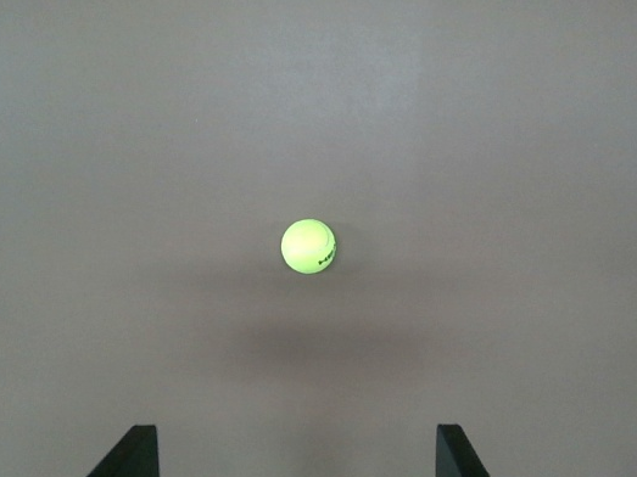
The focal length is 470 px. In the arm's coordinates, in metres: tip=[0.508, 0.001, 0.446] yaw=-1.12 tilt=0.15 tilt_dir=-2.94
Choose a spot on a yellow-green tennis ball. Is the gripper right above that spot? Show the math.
Yellow-green tennis ball: pixel (307, 241)
Where the gripper would land: (333, 222)
Error right in the picture ~ -0.029 m
Error up in the picture ~ -0.012 m
Picture right, in the arm's axes = (cos(yaw), sin(yaw)) = (cos(-1.12), sin(-1.12)) = (0.436, -0.900)
Picture up, in the arm's axes = (-sin(yaw), cos(yaw)) = (0.900, 0.436)
Move = error right * picture right + error up * picture up = -0.029 * (0.436, -0.900) + (-0.012) * (0.900, 0.436) = (-0.023, 0.021) m
New position = tip + move = (0.508, 0.001) + (-0.023, 0.021) = (0.485, 0.022) m
Length of the move = sqrt((-0.023)**2 + 0.021**2) = 0.031 m
Lined up (within 0.02 m)? 0.031 >= 0.02, so no
